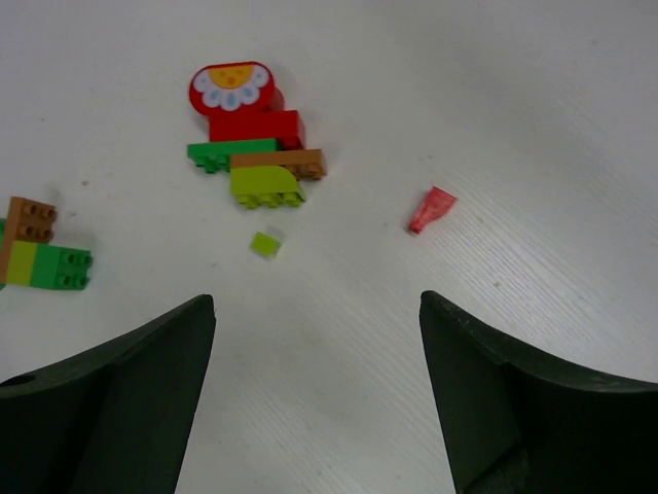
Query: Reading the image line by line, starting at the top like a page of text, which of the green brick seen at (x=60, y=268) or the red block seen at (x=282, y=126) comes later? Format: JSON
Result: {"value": "the green brick"}
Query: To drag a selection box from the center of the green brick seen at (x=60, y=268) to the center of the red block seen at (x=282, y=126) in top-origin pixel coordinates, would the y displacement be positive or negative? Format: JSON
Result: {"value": "negative"}
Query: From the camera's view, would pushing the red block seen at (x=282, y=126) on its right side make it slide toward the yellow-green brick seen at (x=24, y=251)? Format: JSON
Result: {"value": "yes"}
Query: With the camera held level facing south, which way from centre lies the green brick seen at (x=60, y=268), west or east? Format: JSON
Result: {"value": "east"}
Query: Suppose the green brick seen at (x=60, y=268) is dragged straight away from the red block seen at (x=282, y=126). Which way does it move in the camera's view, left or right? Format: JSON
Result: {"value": "left"}
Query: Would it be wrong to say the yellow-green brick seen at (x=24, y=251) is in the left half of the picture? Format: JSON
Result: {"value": "no"}
